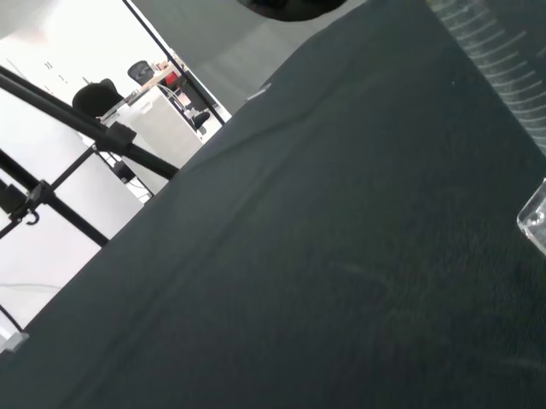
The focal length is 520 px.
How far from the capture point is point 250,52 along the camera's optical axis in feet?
6.905

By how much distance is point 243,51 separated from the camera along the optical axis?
212.5cm

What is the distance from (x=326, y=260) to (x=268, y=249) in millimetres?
57

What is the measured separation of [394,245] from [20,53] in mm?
8931

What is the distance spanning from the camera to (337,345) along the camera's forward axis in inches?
7.36

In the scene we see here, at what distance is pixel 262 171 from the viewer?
0.415m

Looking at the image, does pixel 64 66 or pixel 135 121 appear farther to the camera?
pixel 64 66

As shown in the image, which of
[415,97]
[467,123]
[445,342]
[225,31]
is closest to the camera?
[445,342]

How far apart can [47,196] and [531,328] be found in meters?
0.721

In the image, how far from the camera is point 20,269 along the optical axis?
6.681 feet

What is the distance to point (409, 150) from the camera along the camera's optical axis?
276 millimetres

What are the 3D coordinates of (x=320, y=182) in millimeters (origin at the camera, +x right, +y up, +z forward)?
(28, 14, 319)

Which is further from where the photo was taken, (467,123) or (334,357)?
(467,123)

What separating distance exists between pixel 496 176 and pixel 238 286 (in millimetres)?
139

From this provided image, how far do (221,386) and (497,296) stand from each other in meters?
0.115

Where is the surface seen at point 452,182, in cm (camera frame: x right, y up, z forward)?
(7.6, 1.0, 22.4)

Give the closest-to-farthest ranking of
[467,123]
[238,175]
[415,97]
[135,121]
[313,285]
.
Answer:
[313,285] < [467,123] < [415,97] < [238,175] < [135,121]

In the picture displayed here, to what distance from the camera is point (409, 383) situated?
15.3 centimetres

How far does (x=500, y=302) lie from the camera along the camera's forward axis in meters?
0.155

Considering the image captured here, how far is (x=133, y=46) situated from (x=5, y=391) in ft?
26.632

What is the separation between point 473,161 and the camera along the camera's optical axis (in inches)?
8.94

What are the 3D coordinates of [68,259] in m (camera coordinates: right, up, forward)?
(-0.850, -0.224, 2.160)

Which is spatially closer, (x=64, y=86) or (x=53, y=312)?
(x=53, y=312)
